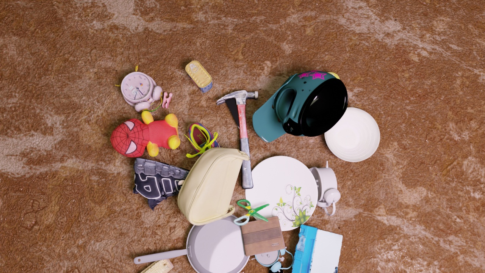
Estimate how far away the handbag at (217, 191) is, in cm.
102.7
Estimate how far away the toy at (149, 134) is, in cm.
110.7
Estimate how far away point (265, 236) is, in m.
1.029
